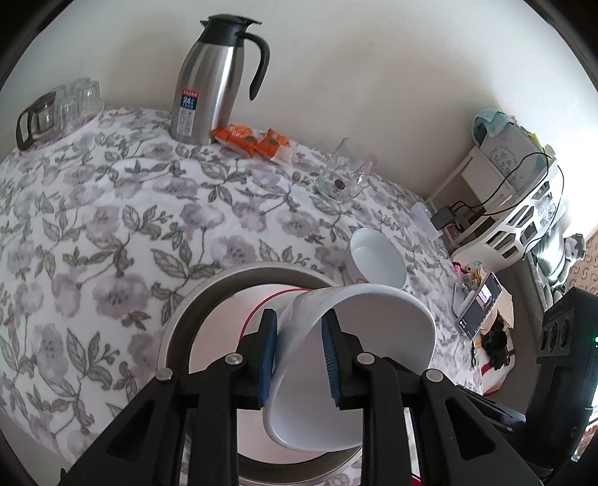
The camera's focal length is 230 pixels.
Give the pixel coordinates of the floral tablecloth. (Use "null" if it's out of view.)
[112, 224]
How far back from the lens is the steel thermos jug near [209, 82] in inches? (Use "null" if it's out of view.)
11.6 inches
